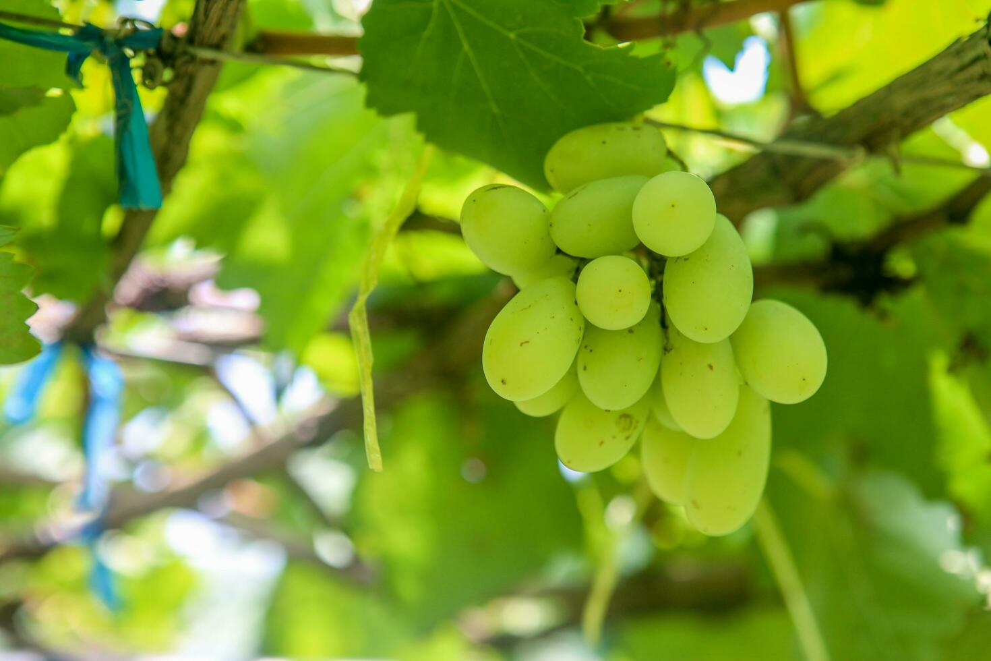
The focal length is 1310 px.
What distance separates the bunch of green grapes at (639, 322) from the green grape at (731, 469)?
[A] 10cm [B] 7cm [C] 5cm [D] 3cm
C
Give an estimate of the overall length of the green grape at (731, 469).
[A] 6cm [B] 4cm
B
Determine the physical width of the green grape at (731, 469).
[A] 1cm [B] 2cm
B
